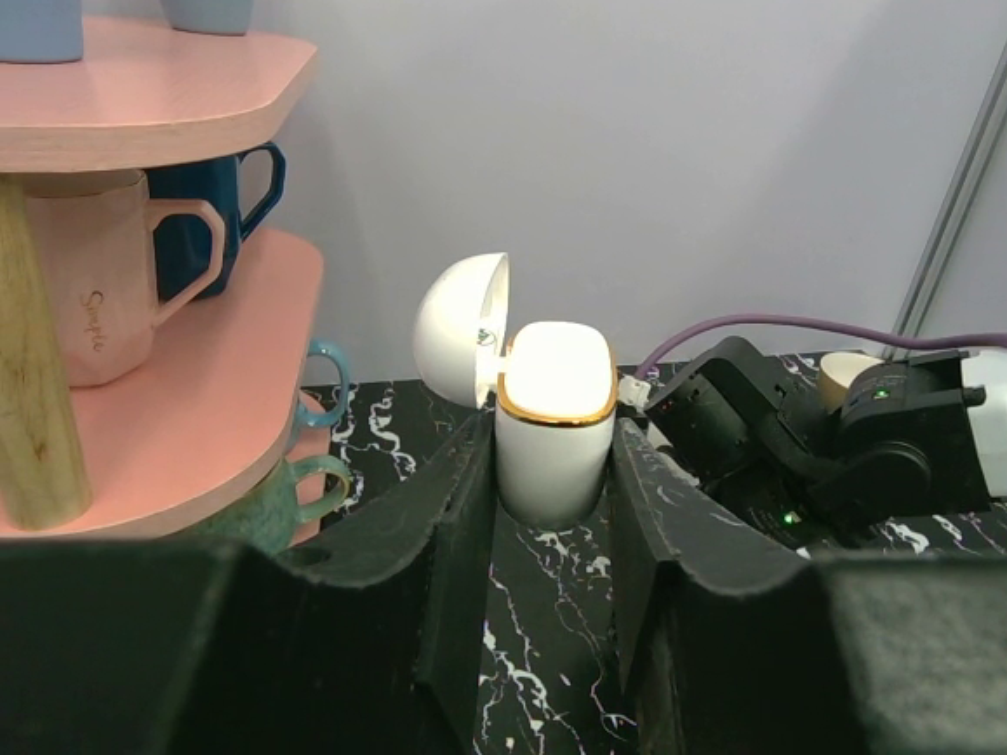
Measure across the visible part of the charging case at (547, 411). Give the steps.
True span ≈ 5.1 cm
Opposite edges: (453, 264), (599, 493)
Span in the image = √((599 − 453)² + (493 − 264)²) = 272 px
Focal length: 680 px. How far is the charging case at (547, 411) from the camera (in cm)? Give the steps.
Distance = focal length × true span ÷ span in the image = 680 × 5.1 ÷ 272 = 12.7 cm
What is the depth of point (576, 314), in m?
0.826
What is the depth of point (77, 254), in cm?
32.3
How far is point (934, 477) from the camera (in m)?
0.307
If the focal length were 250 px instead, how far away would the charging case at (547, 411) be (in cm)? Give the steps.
Distance = focal length × true span ÷ span in the image = 250 × 5.1 ÷ 272 = 4.7 cm
